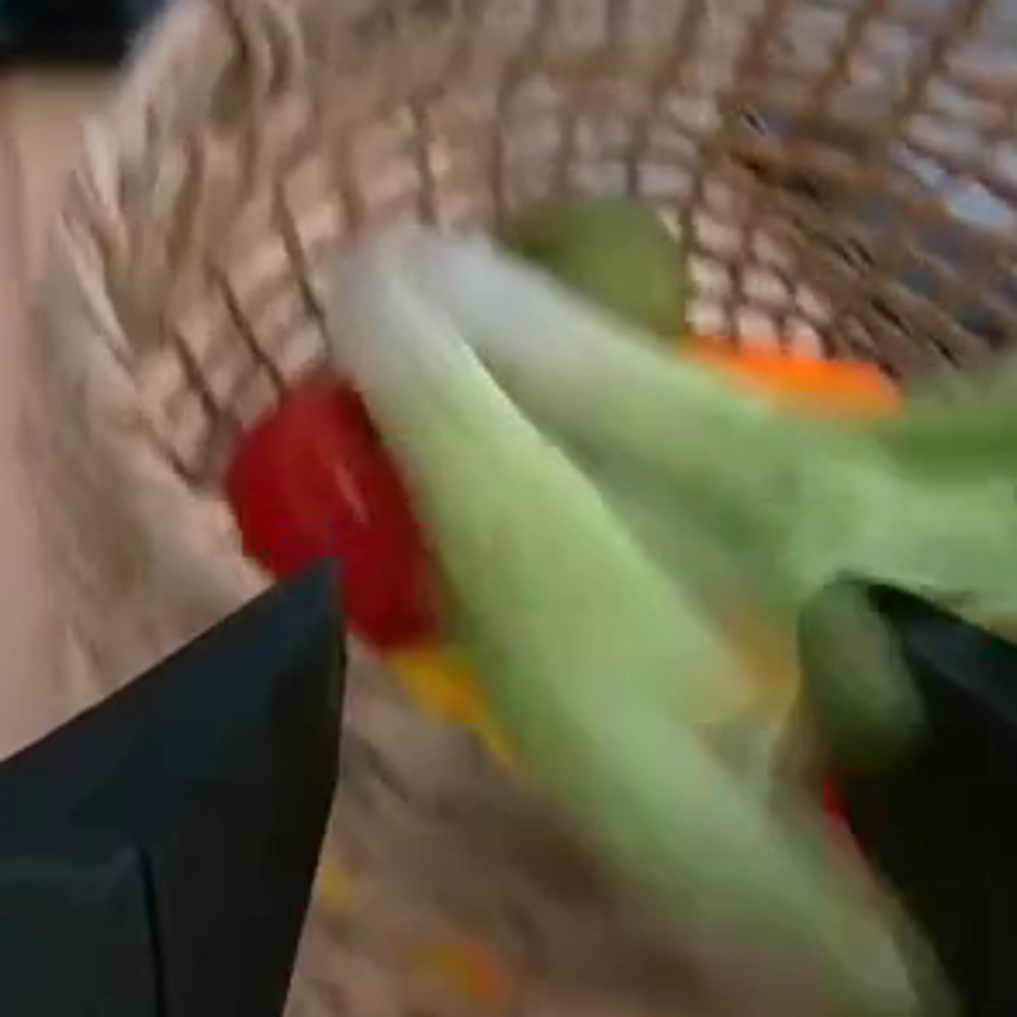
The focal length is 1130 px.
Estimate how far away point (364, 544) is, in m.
0.27
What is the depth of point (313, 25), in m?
0.23
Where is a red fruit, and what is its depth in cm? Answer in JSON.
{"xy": [319, 492], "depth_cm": 27.5}
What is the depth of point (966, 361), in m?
0.39
